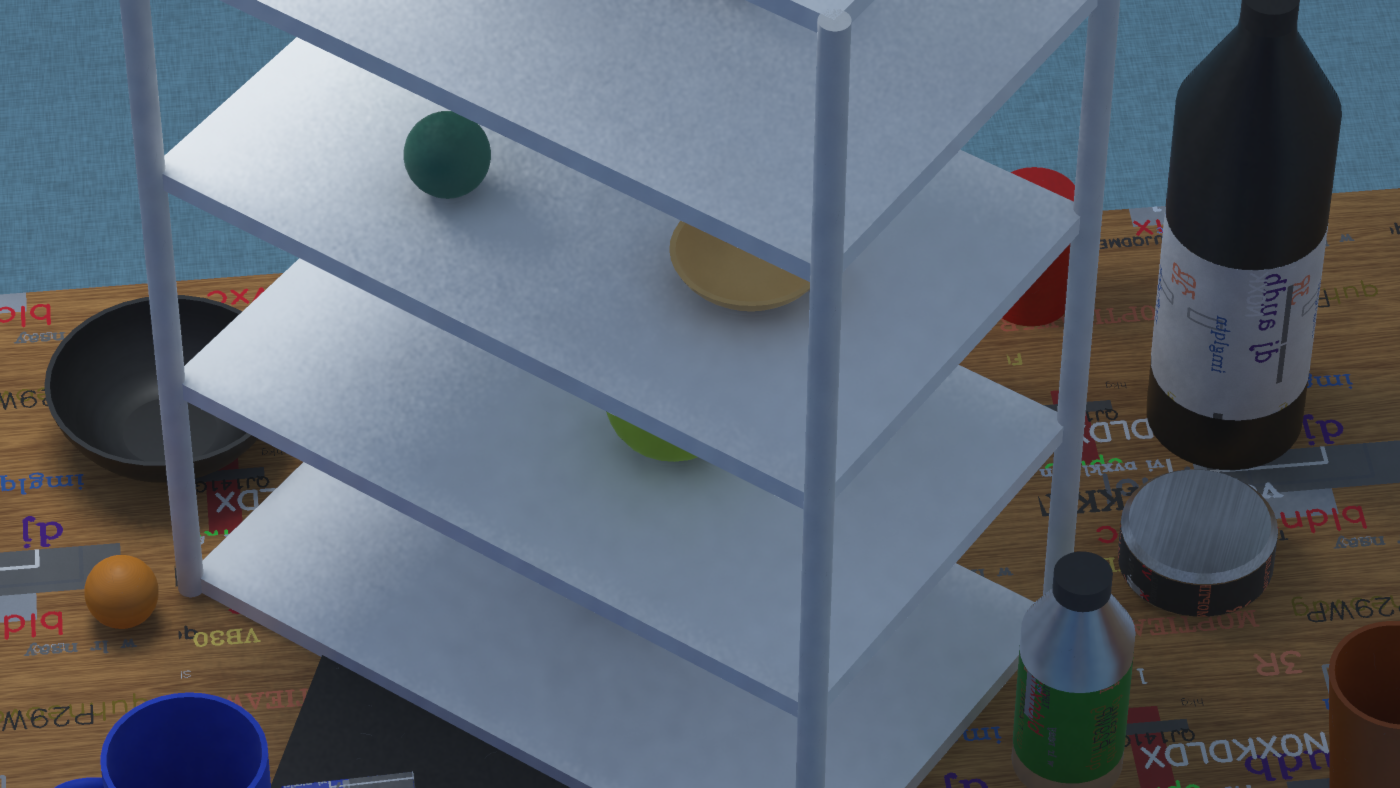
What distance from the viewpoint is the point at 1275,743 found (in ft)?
8.938

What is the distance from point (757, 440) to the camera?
96.29 inches

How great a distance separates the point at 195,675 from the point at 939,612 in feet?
1.314

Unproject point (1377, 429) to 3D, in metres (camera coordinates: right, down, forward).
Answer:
(0.380, 0.020, 2.887)

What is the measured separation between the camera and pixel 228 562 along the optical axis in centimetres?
279.5

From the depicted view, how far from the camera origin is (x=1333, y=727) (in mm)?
2624

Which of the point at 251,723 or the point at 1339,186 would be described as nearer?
the point at 251,723

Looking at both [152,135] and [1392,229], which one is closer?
[152,135]

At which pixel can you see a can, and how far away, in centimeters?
(1197, 543), 277.7 centimeters

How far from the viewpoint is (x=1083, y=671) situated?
2.623 m

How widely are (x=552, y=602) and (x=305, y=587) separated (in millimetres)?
134

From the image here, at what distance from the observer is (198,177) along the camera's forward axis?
101.23 inches

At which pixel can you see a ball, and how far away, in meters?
(121, 591), 2.749 meters

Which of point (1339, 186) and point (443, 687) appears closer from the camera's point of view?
point (443, 687)

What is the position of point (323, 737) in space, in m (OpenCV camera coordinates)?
(-0.199, 0.181, 2.721)

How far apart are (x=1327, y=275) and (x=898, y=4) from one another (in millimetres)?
609

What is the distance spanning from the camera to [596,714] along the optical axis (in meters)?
2.721

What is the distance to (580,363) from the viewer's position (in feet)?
8.140

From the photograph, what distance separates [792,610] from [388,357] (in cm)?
27.4
